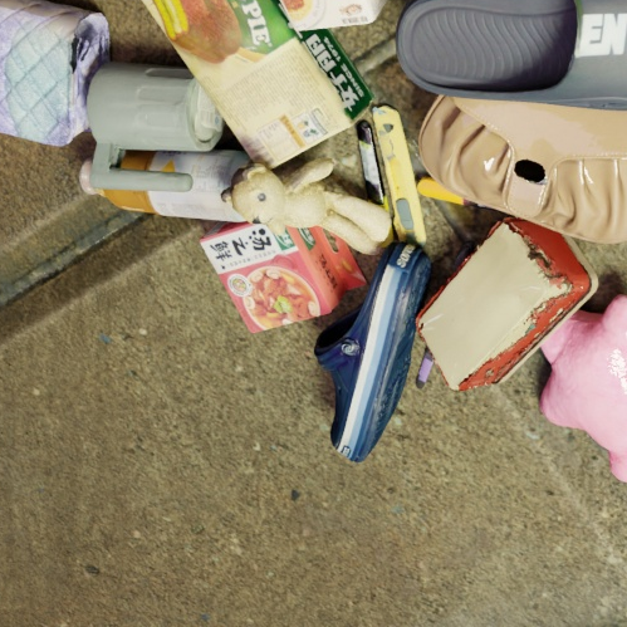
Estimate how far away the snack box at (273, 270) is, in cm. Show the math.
Opposite edges: (218, 277), (365, 278)
Real span ≈ 14.4 cm
Span in pixels = √((365 - 218)² + (278 - 277)²) = 147 px
Focal length ≈ 1150 px
Depth = focal length · real span / span in pixels = 1150 · 14.4 / 147 = 112.7 cm
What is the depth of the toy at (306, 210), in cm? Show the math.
Opposite edges: (222, 194), (391, 239)
Real span ≈ 15.8 cm
Span in pixels = √((391 - 222)² + (239 - 194)²) = 175 px
Depth = focal length · real span / span in pixels = 1150 · 15.8 / 175 = 103.8 cm
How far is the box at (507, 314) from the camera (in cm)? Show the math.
Opposite edges: (420, 381), (565, 237)
Real span ≈ 18.1 cm
Span in pixels = √((565 - 420)² + (381 - 237)²) = 204 px
Depth = focal length · real span / span in pixels = 1150 · 18.1 / 204 = 102.0 cm
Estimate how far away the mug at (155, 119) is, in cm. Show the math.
Opposite edges: (88, 126), (223, 126)
Real span ≈ 12.6 cm
Span in pixels = 223 - 88 = 135 px
Depth = focal length · real span / span in pixels = 1150 · 12.6 / 135 = 107.3 cm
